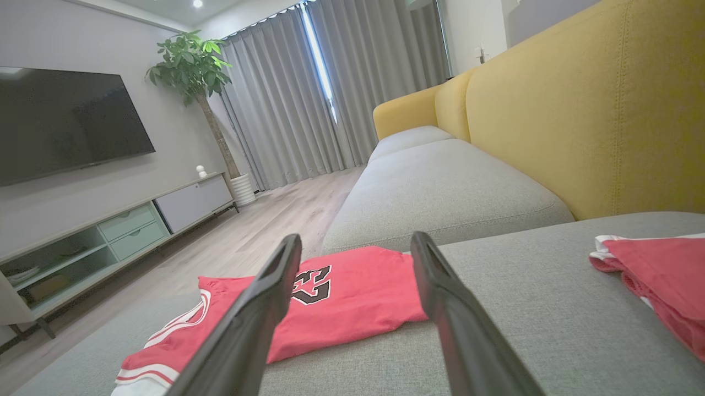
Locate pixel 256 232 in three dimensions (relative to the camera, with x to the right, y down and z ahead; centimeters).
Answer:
(-75.7, 9.9, 213.3)

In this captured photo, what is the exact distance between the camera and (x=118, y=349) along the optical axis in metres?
0.41

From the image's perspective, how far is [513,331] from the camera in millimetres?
247

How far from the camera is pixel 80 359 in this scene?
0.41 m

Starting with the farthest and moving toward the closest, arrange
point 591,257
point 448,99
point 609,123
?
point 448,99
point 609,123
point 591,257

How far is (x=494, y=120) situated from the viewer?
97.1 cm

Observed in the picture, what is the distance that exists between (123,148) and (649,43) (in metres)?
3.00

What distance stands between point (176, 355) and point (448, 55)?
3524 millimetres

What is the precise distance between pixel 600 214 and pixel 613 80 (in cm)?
23.3

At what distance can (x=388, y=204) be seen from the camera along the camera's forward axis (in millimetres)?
704

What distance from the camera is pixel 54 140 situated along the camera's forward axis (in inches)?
69.14

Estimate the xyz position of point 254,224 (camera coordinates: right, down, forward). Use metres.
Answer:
(-0.852, 0.043, 2.348)

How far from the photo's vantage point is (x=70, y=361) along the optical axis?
1.363ft

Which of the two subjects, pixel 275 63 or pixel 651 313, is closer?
pixel 651 313

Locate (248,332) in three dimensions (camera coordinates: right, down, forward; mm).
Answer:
(-26, 28, 67)

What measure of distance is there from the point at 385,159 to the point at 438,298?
1327 millimetres

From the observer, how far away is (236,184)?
10.337 ft

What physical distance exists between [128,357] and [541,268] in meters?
0.53

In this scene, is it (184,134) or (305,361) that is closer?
(305,361)

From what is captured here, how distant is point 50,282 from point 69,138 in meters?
1.03

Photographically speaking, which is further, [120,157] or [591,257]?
[120,157]

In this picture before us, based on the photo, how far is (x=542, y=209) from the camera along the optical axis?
0.54 m

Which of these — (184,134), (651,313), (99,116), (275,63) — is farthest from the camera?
(275,63)
